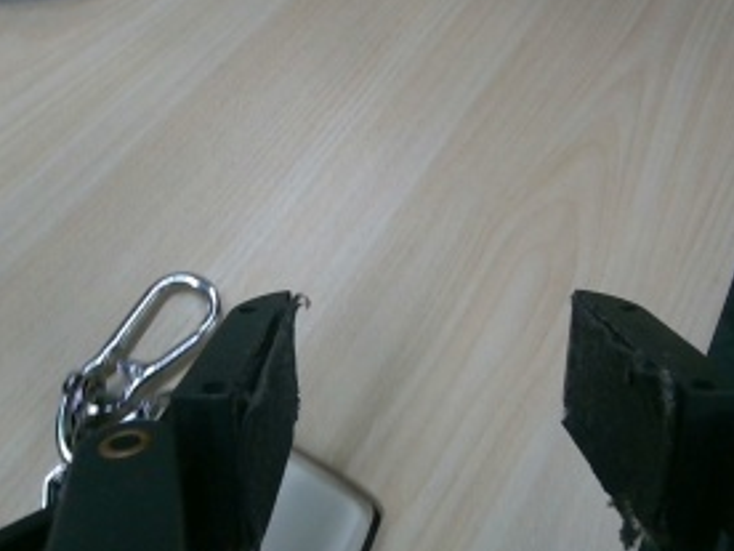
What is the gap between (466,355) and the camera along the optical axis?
0.565 ft

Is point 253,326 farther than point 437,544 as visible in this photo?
No

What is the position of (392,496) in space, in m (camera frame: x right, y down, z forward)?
(0.007, 0.059, 0.152)

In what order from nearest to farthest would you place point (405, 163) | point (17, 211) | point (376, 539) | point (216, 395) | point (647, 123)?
1. point (216, 395)
2. point (376, 539)
3. point (17, 211)
4. point (405, 163)
5. point (647, 123)

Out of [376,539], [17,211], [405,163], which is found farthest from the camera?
[405,163]

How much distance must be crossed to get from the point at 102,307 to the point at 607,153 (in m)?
0.182

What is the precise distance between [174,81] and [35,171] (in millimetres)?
54

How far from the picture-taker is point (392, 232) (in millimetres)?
187

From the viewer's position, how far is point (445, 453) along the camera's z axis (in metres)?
0.159

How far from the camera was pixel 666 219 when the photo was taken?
20.6cm

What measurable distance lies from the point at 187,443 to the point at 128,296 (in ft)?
0.355

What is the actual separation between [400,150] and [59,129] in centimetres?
11.0

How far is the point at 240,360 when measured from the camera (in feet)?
0.255

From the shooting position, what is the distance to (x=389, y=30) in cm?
22.7

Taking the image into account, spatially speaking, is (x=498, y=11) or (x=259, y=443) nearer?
(x=259, y=443)

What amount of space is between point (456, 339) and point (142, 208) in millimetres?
103

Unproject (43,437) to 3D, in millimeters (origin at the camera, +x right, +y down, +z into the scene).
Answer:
(-82, 41, 147)

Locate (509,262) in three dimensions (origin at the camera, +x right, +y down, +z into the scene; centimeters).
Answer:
(4.7, -0.4, 18.9)

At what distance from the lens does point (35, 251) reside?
0.550 feet

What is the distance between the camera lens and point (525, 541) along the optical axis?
151 millimetres

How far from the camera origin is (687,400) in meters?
0.065

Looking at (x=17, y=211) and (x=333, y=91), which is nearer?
(x=17, y=211)

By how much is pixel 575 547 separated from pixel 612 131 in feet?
0.498
